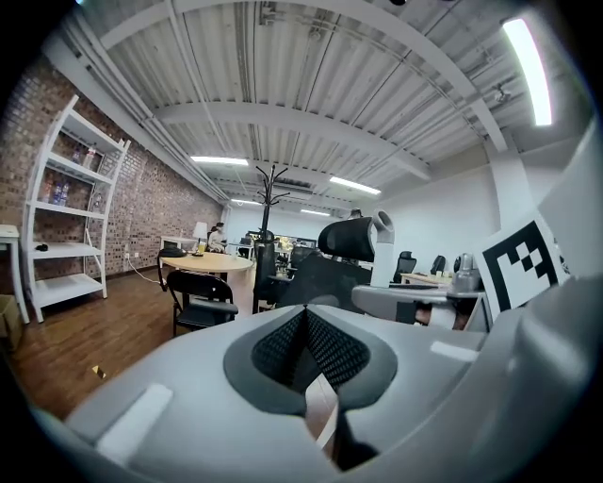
Q: Range to the point at [262, 236]? Measure in feet. Number only.
A: 4.0
Q: Could you estimate how far the point at [286, 174] is from the camera? Measure in feet. Number only.
A: 11.2
Q: Determine whether the point at [285, 286] is positioned at a distance of less than 10 ft from the camera. Reply YES or NO.
A: YES
